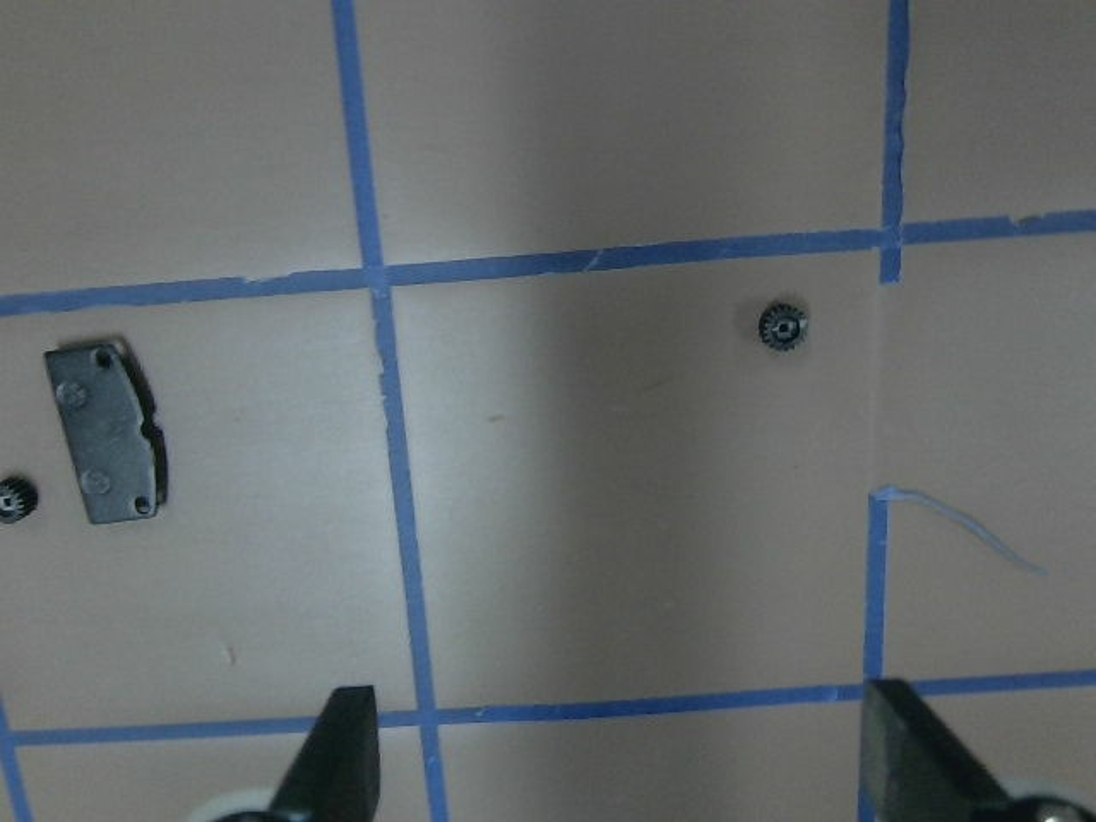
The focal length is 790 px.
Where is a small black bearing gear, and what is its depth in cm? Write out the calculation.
Pixel: (781, 326)
Endpoints: (759, 327), (807, 327)
Span in pixels = 807 - 759 = 48 px
Actual span ~ 2.2 cm
Depth = focal length * actual span / span in pixels = 790 * 2.2 / 48 = 36.2 cm
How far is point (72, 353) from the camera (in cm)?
37.8
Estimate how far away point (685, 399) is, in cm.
38.9
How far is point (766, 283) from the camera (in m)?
0.374
